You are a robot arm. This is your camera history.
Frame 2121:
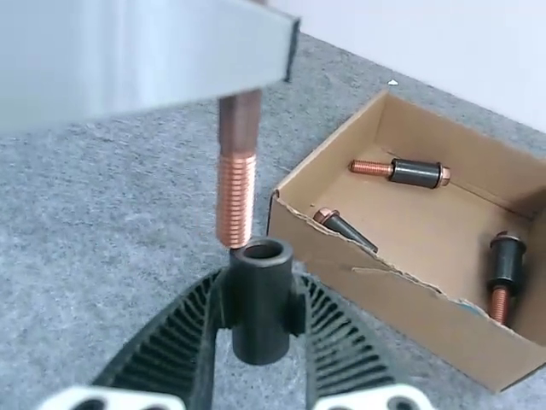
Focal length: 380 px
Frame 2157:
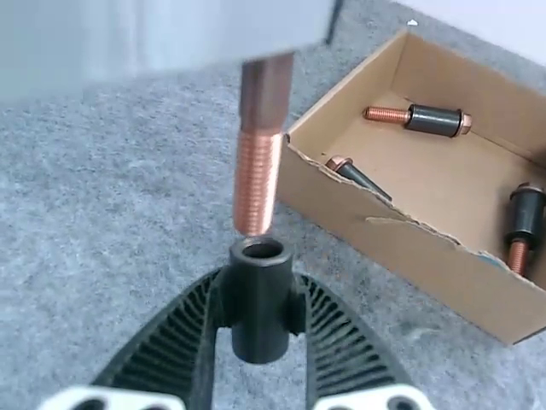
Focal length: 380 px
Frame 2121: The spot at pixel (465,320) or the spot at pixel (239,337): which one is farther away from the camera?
The spot at pixel (465,320)
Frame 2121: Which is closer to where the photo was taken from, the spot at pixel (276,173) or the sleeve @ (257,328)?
The sleeve @ (257,328)
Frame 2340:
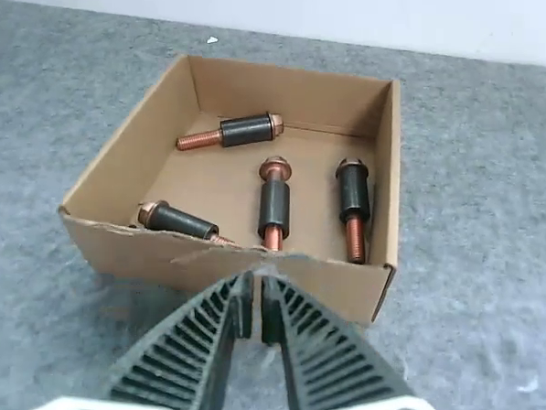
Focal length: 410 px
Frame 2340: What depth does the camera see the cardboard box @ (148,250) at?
Around 0.19 m
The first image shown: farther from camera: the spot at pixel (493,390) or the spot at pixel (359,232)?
The spot at pixel (359,232)
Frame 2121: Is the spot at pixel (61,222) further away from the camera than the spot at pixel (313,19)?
No
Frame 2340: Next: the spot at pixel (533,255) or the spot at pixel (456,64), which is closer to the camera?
The spot at pixel (533,255)
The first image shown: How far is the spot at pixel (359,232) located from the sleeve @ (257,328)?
Around 0.16 m
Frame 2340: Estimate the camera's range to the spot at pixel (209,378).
Around 0.09 m
